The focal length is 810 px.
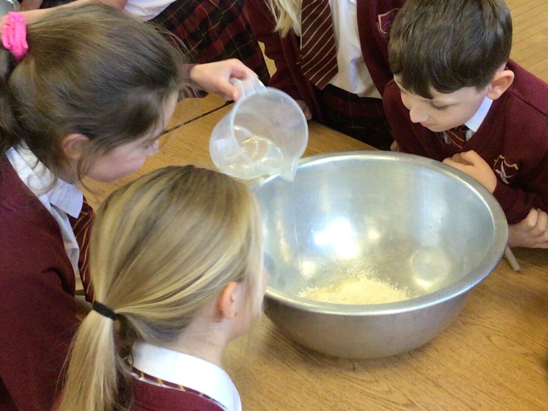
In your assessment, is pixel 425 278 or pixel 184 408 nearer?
pixel 184 408

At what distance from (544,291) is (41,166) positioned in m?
0.70

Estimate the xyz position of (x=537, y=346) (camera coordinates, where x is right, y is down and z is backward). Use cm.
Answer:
(34, 18, -105)

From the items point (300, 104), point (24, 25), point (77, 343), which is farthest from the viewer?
point (300, 104)

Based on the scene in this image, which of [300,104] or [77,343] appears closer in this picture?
[77,343]

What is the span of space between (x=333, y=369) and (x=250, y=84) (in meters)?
0.50

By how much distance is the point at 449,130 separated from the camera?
4.38ft

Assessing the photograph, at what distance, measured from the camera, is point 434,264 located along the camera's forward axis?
3.87 feet

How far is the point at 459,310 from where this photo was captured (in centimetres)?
100

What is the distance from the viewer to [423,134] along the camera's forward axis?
56.4 inches

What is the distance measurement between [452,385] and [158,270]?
43cm

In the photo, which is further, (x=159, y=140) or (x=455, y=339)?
(x=159, y=140)

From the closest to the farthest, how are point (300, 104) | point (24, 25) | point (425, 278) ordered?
point (24, 25) → point (425, 278) → point (300, 104)

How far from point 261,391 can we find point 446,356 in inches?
9.5

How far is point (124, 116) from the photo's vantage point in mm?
974

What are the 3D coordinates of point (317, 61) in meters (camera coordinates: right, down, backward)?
(0.09, -0.30, -1.67)

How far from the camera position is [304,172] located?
4.02 ft

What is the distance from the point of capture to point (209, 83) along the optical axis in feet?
4.45

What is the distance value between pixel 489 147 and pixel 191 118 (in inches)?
24.7

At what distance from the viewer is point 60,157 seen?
3.24ft

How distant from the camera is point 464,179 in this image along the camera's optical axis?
1129mm

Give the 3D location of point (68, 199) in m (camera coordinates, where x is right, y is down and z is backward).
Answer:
(-0.27, -0.01, -1.08)

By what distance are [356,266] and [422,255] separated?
101mm
